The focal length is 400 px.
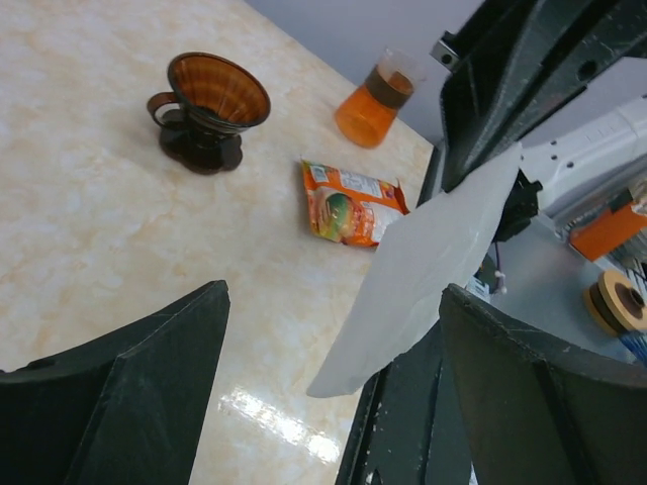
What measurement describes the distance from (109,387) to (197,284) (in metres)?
0.30

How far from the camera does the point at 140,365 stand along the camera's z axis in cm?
8.4

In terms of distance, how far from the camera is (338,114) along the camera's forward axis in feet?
2.03

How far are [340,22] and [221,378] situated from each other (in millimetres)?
668

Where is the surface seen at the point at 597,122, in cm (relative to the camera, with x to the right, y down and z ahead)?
(31.3, -14.0, 45.4)

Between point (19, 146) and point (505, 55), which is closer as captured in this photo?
point (505, 55)

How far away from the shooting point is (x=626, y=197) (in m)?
0.73

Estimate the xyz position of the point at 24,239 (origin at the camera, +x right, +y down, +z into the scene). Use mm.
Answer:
(-239, -2, 306)

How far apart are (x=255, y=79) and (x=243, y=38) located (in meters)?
0.24

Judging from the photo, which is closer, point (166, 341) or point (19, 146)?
point (166, 341)

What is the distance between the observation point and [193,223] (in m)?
0.39

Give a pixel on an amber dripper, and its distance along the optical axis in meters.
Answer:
[209, 101], 0.441 meters

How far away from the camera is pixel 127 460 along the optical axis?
80 mm

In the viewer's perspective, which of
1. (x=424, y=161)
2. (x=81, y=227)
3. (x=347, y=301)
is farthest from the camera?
(x=424, y=161)

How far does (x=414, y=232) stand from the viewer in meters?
0.19

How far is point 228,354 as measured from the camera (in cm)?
34.0

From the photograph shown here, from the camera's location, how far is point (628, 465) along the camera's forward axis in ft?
0.19

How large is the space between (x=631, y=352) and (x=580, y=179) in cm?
40.0
